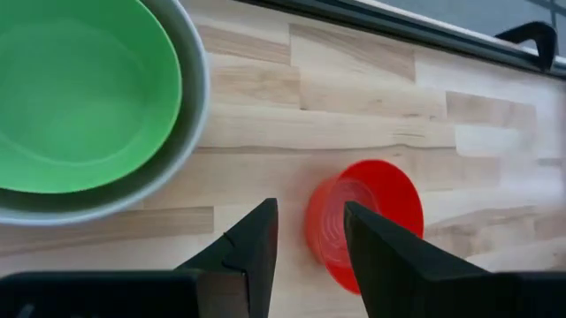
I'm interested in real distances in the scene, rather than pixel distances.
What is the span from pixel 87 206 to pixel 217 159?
0.113m

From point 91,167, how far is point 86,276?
0.182 meters

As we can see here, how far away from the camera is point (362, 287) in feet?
0.288

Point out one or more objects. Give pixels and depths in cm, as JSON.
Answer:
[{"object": "bright green round plastic bowl", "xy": [84, 88], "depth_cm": 19.6}]

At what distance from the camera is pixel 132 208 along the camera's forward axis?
0.220 metres

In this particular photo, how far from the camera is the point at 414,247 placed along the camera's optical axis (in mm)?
68

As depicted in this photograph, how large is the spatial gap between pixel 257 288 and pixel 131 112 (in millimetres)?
182

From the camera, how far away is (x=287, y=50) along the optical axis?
28.7 cm

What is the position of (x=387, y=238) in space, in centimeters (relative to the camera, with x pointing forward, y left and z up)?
(7.4, -2.6, -2.0)

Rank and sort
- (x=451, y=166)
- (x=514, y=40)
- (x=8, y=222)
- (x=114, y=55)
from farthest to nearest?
1. (x=514, y=40)
2. (x=451, y=166)
3. (x=114, y=55)
4. (x=8, y=222)

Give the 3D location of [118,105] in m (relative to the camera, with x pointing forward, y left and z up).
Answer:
(0.202, 0.119, 0.040)

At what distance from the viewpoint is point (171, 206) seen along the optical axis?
23.1 cm

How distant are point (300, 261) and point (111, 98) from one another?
0.691ft

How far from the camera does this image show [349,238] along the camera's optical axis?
98mm

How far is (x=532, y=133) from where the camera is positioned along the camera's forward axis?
18.76 inches

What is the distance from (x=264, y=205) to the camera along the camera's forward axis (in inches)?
4.01

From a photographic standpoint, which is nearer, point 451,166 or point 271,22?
point 271,22

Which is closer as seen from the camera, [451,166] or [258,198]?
[258,198]
